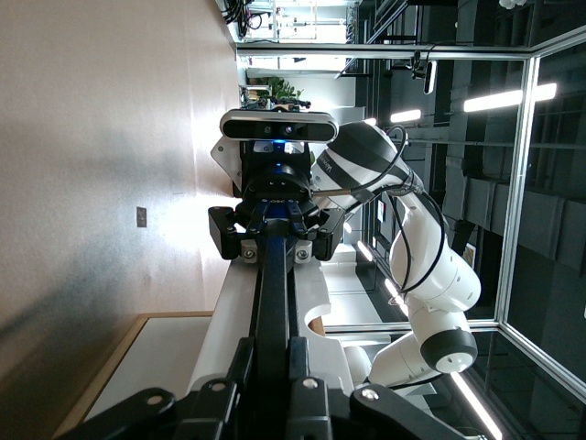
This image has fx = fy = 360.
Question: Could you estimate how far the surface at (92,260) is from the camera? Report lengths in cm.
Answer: 30.8 cm

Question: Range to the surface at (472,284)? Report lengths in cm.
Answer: 66.3 cm

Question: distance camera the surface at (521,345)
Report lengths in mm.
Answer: 1457 mm

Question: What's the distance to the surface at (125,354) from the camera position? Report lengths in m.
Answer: 0.338 m

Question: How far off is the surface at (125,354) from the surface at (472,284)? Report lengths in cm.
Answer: 59.3 cm

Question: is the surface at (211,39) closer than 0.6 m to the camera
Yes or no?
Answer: no

